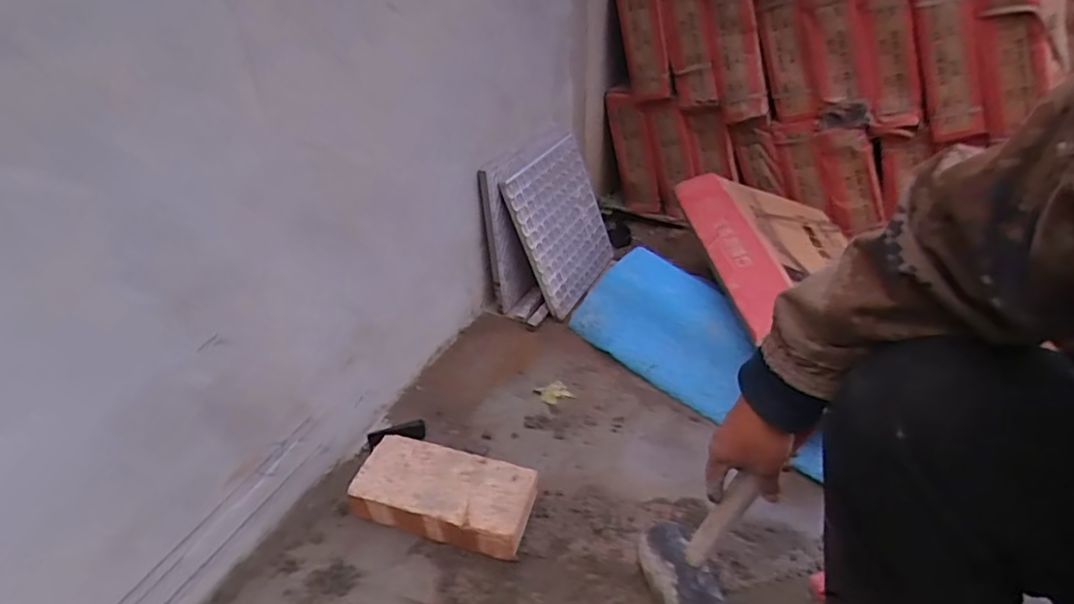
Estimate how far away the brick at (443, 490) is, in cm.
85.3
